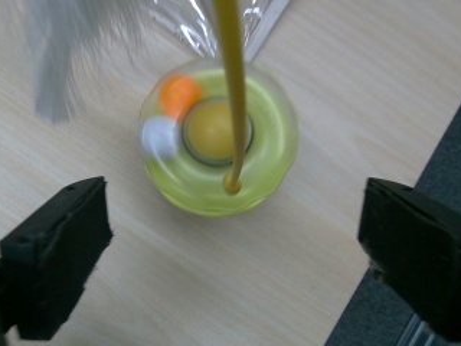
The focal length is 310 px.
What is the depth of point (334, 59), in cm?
23.3
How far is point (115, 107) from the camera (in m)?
0.214
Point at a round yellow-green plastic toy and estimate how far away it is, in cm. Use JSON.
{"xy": [188, 169], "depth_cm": 16.2}
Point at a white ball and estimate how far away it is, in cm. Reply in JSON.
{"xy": [159, 133], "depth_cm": 16.4}
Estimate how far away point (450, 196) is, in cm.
92.6
